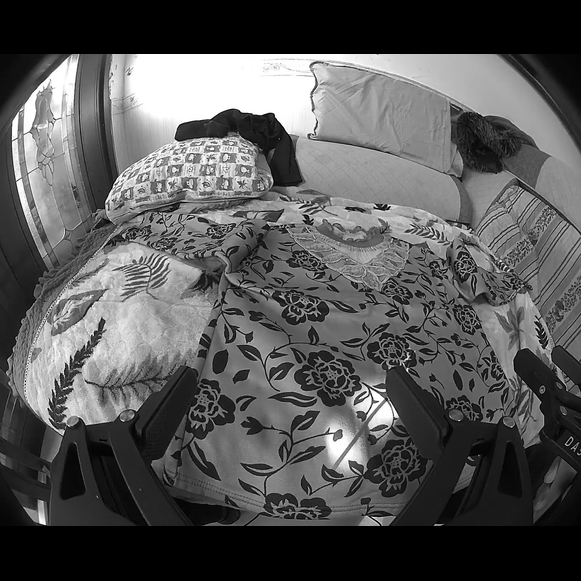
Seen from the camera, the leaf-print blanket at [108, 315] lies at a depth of 11.0 inches.
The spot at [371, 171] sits 23.5 inches from the camera.
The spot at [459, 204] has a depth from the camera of 23.2 inches.
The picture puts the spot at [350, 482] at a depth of 6.5 inches.
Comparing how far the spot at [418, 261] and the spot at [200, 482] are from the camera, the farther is the spot at [418, 261].
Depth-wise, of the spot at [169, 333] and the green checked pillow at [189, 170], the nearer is the spot at [169, 333].
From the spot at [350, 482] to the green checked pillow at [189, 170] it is 27.1 inches.
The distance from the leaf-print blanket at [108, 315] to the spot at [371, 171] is 31.0 inches.
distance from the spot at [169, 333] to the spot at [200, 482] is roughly 7.6 inches
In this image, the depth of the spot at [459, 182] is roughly 24.0 inches.
